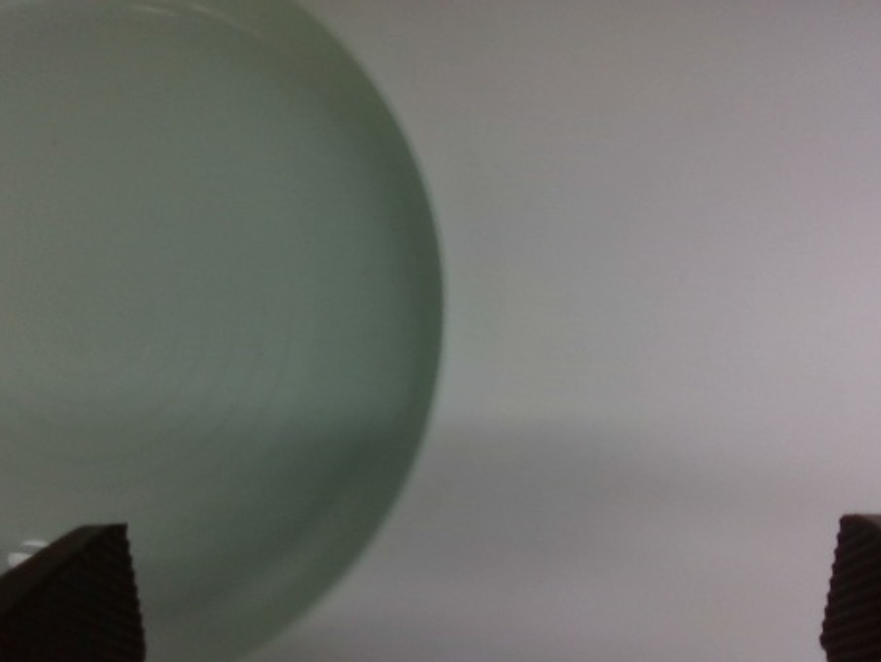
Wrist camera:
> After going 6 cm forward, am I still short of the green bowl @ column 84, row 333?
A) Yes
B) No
A
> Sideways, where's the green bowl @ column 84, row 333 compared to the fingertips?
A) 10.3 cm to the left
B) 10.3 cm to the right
A
